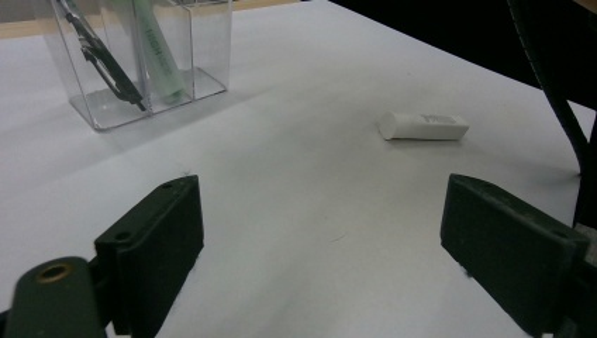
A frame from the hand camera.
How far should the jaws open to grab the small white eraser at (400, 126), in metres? The small white eraser at (400, 126): about 0.023 metres.
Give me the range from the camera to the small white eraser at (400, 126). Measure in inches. Depth: 11.1 inches.
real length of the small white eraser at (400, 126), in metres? It measures roughly 0.092 metres.
